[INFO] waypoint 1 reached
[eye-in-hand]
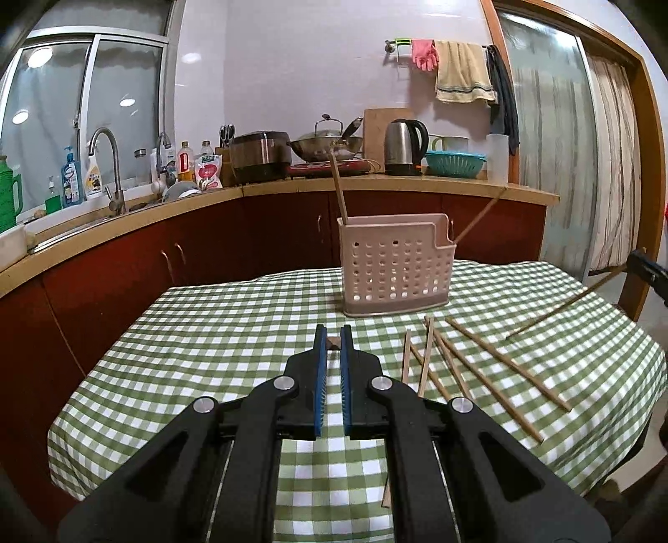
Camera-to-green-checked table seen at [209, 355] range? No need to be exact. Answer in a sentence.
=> The camera is separated from the green-checked table seen at [209, 355] by 13 inches.
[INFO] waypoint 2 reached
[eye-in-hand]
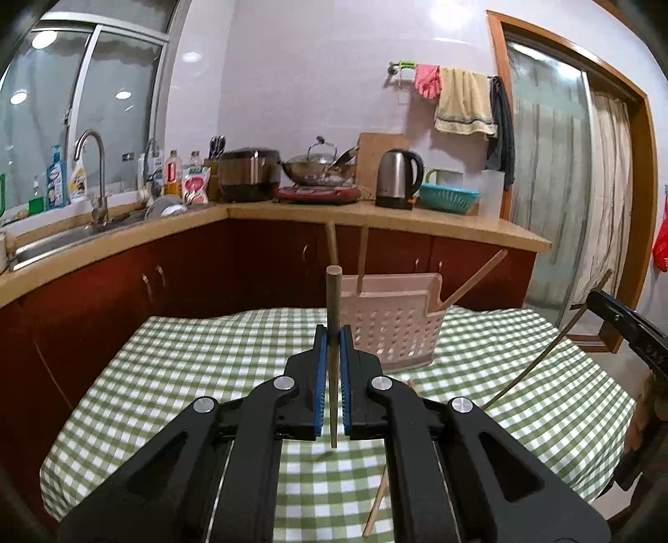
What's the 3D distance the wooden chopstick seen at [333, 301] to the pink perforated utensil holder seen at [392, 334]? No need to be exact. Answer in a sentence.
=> Between the wooden chopstick seen at [333, 301] and the pink perforated utensil holder seen at [392, 334], the distance is 11 inches.
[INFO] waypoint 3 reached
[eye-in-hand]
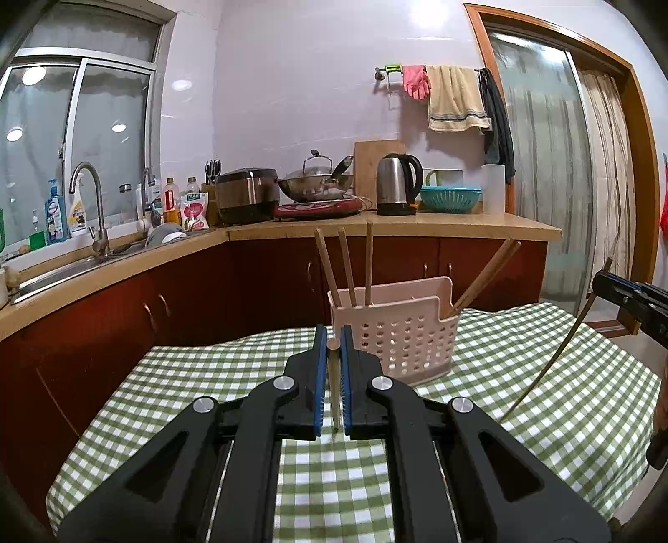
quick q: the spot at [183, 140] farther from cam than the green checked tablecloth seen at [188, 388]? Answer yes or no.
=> Yes.
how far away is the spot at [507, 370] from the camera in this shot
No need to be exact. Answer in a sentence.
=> The distance from the camera to the spot at [507, 370] is 13 inches.
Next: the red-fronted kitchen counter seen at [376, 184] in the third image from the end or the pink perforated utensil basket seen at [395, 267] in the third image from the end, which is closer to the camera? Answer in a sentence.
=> Measured from the camera, the closer of the red-fronted kitchen counter seen at [376, 184] in the third image from the end and the pink perforated utensil basket seen at [395, 267] in the third image from the end is the pink perforated utensil basket.
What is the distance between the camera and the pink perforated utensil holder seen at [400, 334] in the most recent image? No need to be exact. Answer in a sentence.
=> From where the picture was taken, the pink perforated utensil holder seen at [400, 334] in the most recent image is about 13 inches away.
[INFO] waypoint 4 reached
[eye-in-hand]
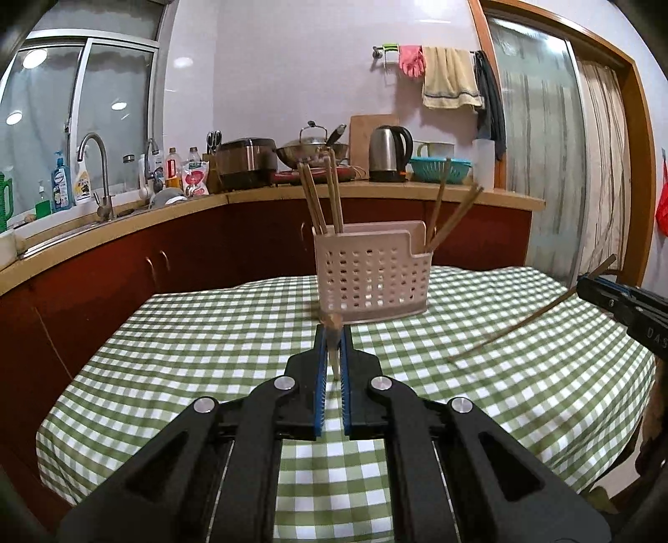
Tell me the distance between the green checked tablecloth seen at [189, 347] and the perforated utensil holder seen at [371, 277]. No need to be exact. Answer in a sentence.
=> distance from the green checked tablecloth seen at [189, 347] to the perforated utensil holder seen at [371, 277] is roughly 12 inches
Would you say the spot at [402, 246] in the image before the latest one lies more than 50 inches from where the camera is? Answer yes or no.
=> No.
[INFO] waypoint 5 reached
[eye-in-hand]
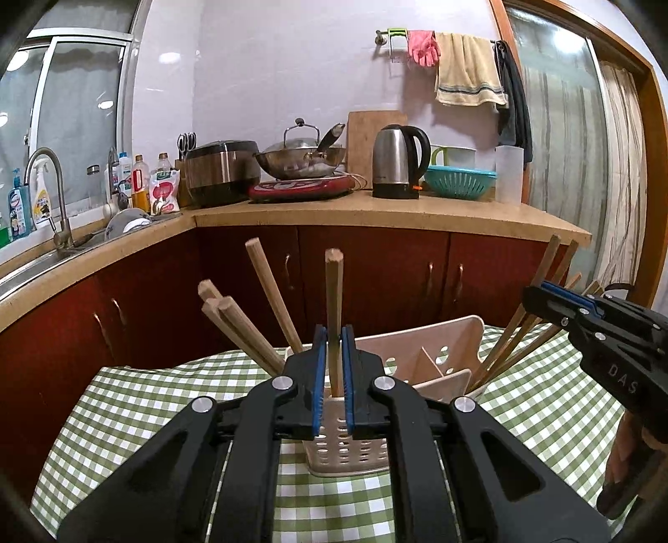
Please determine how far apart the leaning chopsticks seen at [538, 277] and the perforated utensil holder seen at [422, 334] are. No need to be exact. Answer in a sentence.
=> Between the leaning chopsticks seen at [538, 277] and the perforated utensil holder seen at [422, 334], the distance is 5 inches.
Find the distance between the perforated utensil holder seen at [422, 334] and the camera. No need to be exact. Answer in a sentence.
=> Along the camera's viewing axis, the perforated utensil holder seen at [422, 334] is 9 inches out.
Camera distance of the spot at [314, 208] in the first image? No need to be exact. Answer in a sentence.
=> The scene depth at the spot at [314, 208] in the first image is 34 inches.
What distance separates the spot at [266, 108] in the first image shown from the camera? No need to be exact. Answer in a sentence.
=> The spot at [266, 108] in the first image shown is at a depth of 52 inches.
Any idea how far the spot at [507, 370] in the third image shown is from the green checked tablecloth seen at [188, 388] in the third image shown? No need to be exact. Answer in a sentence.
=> The estimated distance from the green checked tablecloth seen at [188, 388] in the third image shown to the spot at [507, 370] in the third image shown is 21 inches.
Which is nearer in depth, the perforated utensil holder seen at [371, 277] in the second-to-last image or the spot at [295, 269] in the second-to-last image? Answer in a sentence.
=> Comparing the perforated utensil holder seen at [371, 277] in the second-to-last image and the spot at [295, 269] in the second-to-last image, the smaller distance from the camera belongs to the perforated utensil holder seen at [371, 277] in the second-to-last image.
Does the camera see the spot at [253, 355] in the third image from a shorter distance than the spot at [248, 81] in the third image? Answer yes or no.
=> Yes.
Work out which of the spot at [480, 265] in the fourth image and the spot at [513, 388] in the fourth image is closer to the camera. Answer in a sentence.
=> When the spot at [480, 265] in the fourth image and the spot at [513, 388] in the fourth image are compared by distance to the camera, the closer is the spot at [513, 388] in the fourth image.
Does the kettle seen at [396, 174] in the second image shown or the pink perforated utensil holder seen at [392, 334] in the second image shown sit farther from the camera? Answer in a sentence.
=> Between the pink perforated utensil holder seen at [392, 334] in the second image shown and the kettle seen at [396, 174] in the second image shown, the one that lies farther from the camera is the kettle.
